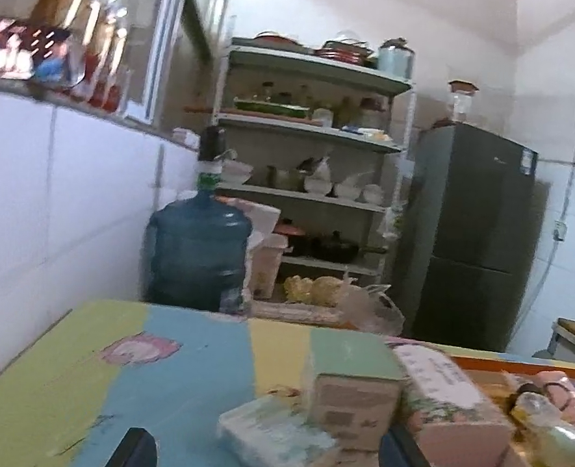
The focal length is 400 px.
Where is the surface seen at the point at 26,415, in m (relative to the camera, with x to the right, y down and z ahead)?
(-0.206, 0.130, 0.239)

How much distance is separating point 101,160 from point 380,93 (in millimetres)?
2073

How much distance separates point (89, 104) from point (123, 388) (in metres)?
0.398

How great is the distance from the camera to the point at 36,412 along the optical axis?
0.245 meters

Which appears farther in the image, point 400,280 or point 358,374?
point 400,280

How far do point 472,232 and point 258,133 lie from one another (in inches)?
50.49

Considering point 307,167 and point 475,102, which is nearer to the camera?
point 307,167

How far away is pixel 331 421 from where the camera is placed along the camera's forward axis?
0.263 meters

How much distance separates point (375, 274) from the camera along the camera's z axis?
2126 millimetres

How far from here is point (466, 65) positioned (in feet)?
7.793

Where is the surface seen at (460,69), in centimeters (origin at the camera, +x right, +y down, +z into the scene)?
(115.2, -117.1, 237.8)

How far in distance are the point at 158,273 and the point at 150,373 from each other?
722mm

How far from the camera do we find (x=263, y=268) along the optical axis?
151.7 centimetres

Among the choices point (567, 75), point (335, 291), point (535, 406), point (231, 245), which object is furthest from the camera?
point (567, 75)

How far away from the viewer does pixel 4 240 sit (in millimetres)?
323

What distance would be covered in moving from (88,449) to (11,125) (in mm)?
304

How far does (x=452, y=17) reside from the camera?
2324mm

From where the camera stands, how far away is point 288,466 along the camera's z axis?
213 mm

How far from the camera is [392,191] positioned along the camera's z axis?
2.094 m

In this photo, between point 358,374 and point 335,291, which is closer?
point 358,374

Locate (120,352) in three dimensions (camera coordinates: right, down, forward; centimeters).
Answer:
(-17.2, 11.6, 37.1)

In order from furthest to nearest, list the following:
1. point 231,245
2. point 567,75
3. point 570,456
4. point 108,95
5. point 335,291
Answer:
point 567,75, point 335,291, point 231,245, point 108,95, point 570,456

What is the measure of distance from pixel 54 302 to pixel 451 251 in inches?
75.51
